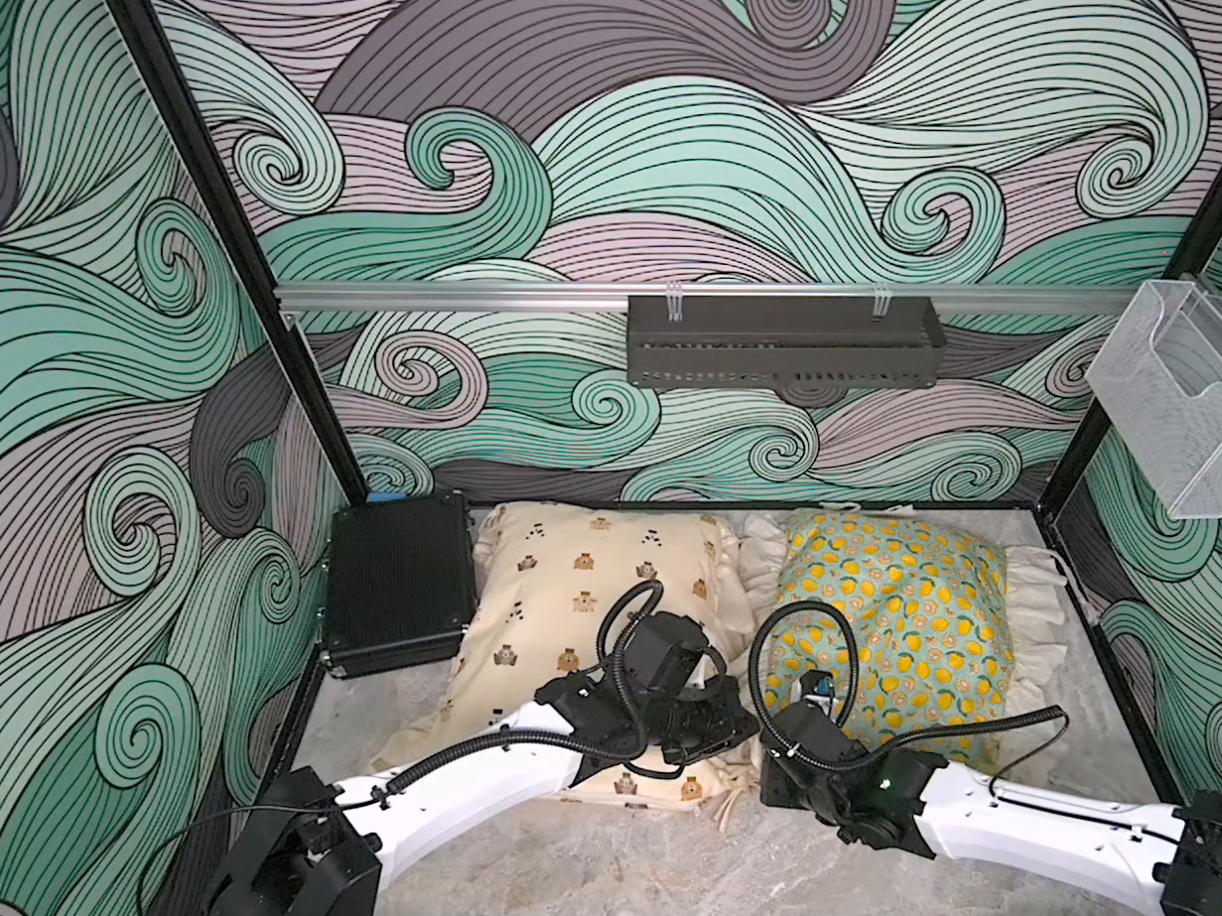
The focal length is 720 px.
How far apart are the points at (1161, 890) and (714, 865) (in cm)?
50.7
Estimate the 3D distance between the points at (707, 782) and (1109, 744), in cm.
54.3
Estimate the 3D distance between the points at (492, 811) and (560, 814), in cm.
39.3
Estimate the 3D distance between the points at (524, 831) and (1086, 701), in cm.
77.7
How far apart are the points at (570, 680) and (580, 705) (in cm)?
3.0
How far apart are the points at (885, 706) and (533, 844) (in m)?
0.480
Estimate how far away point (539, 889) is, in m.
0.837
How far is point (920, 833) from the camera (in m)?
0.582
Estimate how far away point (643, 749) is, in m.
0.592
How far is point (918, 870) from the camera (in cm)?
85.0
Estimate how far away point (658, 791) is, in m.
0.868
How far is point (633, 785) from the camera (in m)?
0.869
